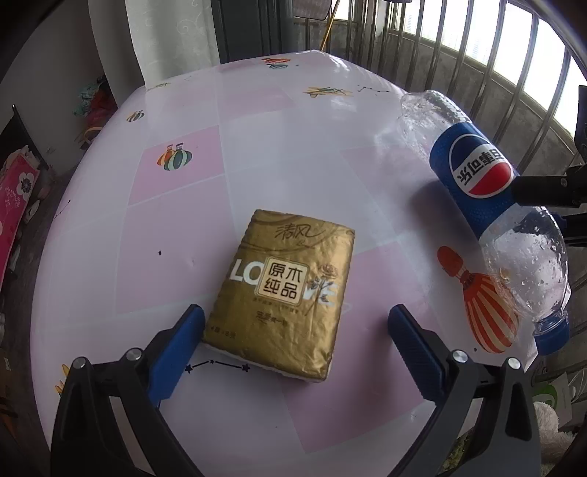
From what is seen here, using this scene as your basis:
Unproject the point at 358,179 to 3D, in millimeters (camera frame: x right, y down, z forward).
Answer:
(48, -51, 158)

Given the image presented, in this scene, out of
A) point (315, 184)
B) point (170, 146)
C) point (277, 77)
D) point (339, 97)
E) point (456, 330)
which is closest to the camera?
point (456, 330)

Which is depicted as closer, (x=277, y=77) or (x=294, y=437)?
(x=294, y=437)

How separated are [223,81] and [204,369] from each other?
1.425ft

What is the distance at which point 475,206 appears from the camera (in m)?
0.103

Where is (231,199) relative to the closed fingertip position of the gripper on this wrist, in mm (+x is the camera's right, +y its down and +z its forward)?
(-43, -68, 18)

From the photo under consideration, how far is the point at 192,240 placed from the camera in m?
0.131

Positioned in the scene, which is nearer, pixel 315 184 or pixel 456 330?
pixel 456 330

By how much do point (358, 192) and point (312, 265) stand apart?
0.083 metres

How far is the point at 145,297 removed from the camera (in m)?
0.111

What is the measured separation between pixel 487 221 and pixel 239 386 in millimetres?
160

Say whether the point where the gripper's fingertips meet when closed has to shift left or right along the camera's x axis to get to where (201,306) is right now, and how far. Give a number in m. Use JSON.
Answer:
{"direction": "left", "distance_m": 0.049}

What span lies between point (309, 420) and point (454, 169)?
164mm

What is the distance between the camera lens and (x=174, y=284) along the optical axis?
11.6 cm

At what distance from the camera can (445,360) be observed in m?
0.061

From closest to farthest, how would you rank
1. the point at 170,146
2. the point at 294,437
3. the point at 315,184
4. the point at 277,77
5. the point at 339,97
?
1. the point at 294,437
2. the point at 315,184
3. the point at 170,146
4. the point at 339,97
5. the point at 277,77

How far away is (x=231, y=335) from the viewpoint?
0.080 metres

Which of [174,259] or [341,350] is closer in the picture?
[341,350]

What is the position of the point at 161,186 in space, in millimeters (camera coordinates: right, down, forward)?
(-110, -51, 160)

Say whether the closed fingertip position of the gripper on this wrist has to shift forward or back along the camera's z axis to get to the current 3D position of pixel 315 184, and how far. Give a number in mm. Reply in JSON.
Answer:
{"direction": "forward", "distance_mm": 25}

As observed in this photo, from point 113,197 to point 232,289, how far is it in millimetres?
172

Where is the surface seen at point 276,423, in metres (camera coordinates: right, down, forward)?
(-0.008, 0.079, 0.079)

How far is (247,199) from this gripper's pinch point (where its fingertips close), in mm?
76

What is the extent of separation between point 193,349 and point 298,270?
2.48 inches

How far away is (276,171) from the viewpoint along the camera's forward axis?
0.534 feet

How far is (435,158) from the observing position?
12.7 cm

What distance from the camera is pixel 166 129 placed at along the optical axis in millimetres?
219
